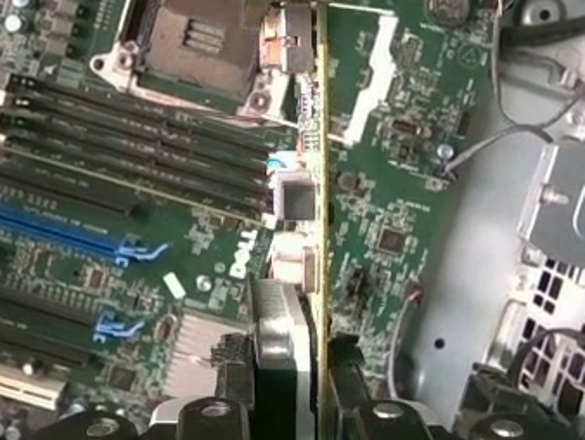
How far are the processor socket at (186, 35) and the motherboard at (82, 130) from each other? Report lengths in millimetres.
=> I get 71 millimetres.
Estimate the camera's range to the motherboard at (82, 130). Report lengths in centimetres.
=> It's about 33.8 centimetres away.
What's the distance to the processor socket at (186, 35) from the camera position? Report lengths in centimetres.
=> That's 33.4 centimetres.
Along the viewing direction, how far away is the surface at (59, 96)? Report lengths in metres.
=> 0.334 metres.
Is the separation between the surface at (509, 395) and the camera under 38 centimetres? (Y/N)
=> Y
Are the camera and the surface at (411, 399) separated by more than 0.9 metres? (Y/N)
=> N
